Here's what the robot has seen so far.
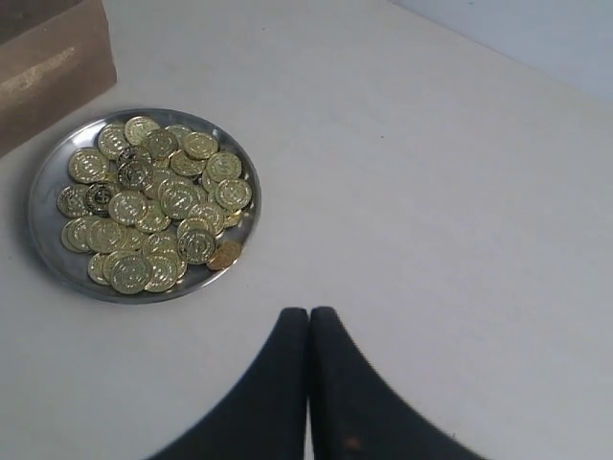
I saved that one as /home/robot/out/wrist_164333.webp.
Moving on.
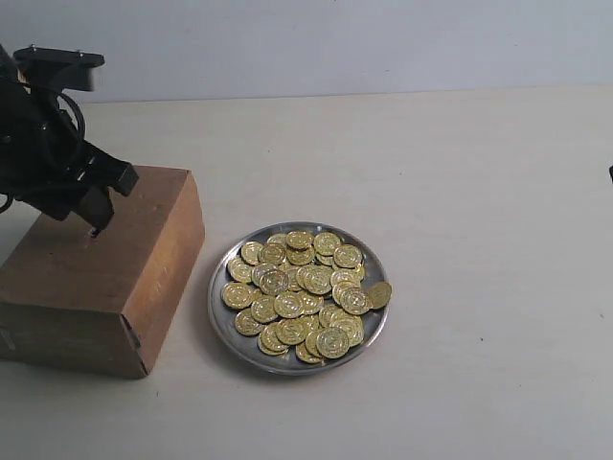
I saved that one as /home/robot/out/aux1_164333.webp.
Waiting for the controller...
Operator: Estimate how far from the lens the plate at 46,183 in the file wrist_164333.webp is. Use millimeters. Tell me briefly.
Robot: 413 mm.
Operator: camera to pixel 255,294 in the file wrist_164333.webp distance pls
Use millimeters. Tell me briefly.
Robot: The camera is 401 mm from pixel 255,294 in the file wrist_164333.webp.
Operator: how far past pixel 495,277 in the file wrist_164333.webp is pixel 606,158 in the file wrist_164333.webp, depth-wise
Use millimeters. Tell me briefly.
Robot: Pixel 606,158 in the file wrist_164333.webp is farther by 102 mm.
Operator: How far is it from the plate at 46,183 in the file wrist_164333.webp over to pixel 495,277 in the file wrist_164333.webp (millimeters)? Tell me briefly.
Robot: Looks like 417 mm.
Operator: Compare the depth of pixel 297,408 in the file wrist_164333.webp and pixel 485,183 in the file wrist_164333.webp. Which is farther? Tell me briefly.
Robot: I'd go with pixel 485,183 in the file wrist_164333.webp.
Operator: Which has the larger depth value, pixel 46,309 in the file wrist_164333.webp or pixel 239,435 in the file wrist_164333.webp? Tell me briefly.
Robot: Probably pixel 46,309 in the file wrist_164333.webp.
